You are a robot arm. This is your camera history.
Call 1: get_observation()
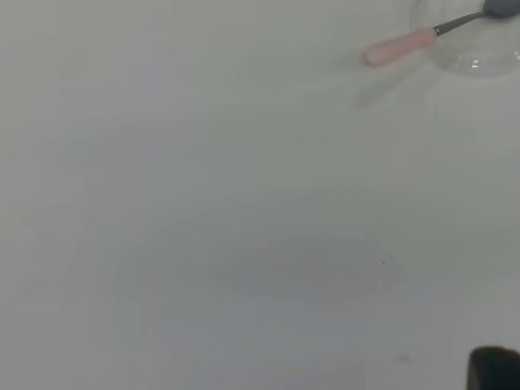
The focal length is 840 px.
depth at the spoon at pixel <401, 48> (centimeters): 56.2
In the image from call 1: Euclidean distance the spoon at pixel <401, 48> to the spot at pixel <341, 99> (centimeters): 5.7
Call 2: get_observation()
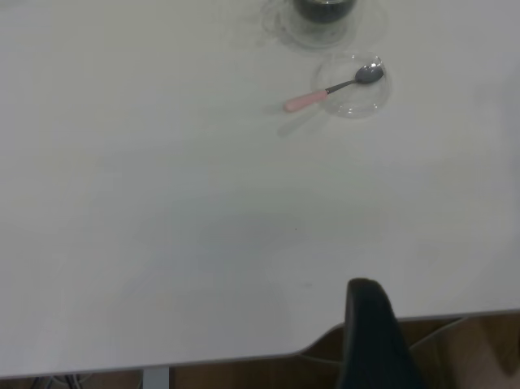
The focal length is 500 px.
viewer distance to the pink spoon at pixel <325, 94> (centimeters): 56.7
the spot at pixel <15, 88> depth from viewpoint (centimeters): 57.1
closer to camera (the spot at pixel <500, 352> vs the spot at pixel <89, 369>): spot at pixel <89, 369>
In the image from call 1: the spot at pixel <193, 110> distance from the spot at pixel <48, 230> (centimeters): 11.8
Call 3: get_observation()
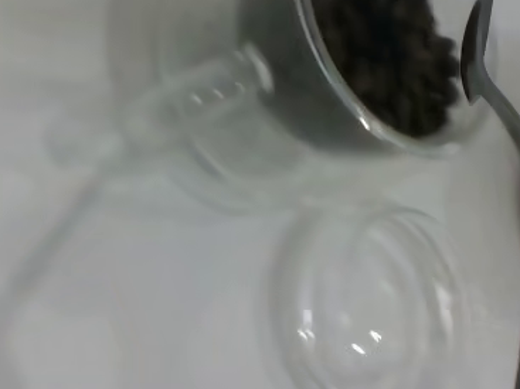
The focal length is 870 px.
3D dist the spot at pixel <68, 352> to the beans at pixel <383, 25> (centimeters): 13.5
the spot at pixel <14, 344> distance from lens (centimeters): 24.3
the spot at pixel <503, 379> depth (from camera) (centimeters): 37.3
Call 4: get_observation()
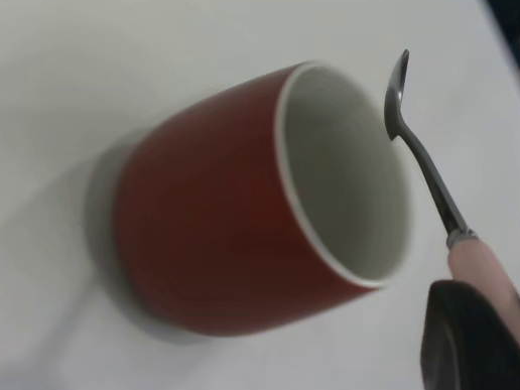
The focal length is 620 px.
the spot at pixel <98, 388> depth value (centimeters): 22.2
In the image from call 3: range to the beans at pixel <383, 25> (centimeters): 26.4
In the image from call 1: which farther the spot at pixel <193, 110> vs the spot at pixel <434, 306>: spot at pixel <193, 110>
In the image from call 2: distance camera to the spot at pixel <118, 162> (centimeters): 53.1
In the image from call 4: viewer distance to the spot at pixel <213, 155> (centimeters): 20.1
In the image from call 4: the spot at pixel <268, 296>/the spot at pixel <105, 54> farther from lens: spot at pixel <105, 54>
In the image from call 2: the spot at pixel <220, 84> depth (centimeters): 57.6
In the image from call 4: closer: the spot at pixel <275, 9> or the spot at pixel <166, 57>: spot at pixel <166, 57>
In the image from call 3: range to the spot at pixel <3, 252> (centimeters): 24.6
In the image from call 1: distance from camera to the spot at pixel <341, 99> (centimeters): 54.8
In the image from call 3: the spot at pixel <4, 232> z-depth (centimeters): 24.7
